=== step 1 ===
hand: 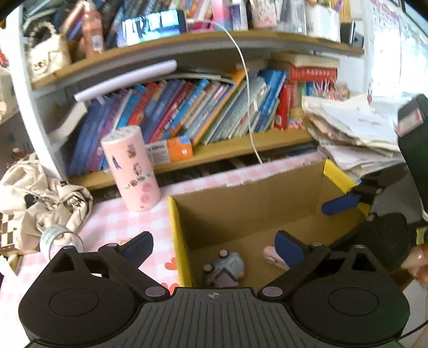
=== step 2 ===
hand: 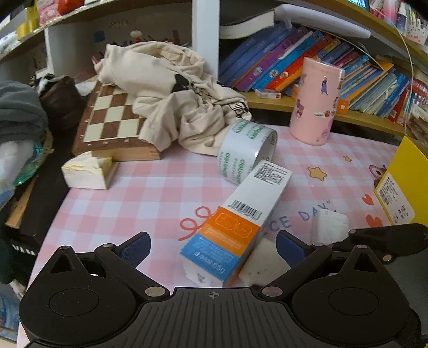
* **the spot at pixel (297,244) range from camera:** 10.9 cm
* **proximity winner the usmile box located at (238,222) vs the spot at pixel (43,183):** the usmile box located at (238,222)
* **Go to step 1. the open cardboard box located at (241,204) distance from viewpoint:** 28.1 cm
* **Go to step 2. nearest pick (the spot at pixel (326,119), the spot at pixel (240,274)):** the spot at pixel (240,274)
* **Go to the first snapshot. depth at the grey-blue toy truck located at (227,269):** 24.4 cm
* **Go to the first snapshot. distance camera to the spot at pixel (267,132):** 58.2 cm
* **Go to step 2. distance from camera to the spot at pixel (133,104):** 26.3 cm
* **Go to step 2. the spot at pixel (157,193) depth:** 26.2 cm
